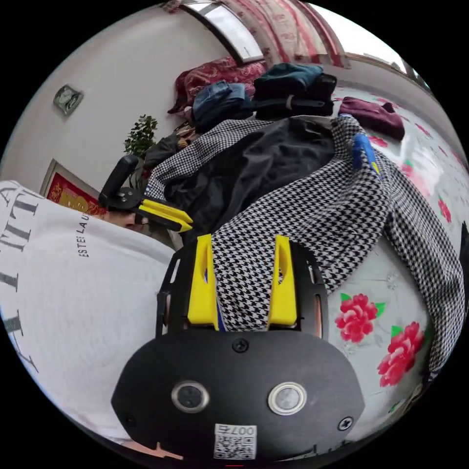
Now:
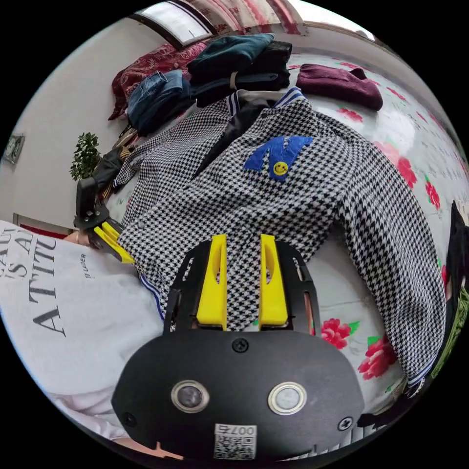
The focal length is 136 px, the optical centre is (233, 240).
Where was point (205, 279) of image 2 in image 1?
moved
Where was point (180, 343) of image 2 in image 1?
on the gripper
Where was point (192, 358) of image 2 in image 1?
on the gripper
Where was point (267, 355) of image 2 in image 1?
on the gripper
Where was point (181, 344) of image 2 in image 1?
on the gripper
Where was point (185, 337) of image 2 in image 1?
on the gripper
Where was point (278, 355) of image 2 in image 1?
on the gripper
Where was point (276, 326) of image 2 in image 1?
on the gripper
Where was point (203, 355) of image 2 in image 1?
on the gripper
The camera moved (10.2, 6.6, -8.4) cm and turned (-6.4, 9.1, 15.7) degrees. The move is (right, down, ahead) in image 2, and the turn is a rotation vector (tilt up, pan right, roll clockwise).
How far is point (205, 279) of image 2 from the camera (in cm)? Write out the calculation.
In image 1: it moved, so can't triangulate
Estimated depth ~ 7.9 cm
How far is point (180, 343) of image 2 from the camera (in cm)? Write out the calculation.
In image 1: it moves with the camera, so can't triangulate
Estimated depth ~ 4.4 cm
